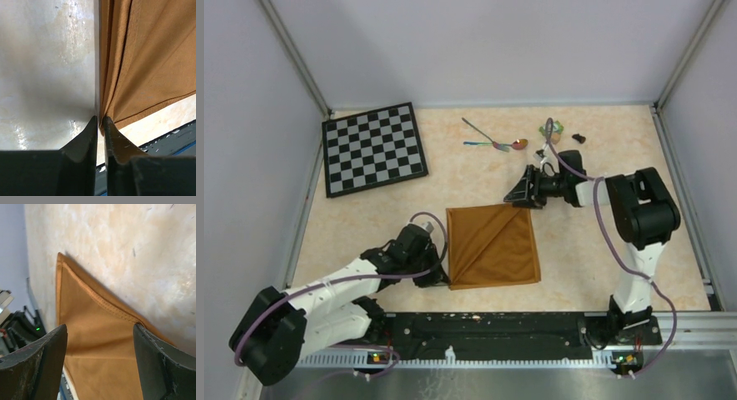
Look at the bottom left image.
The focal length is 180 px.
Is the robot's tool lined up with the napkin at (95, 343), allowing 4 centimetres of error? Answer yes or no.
no

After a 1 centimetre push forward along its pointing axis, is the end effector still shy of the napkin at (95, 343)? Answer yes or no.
yes

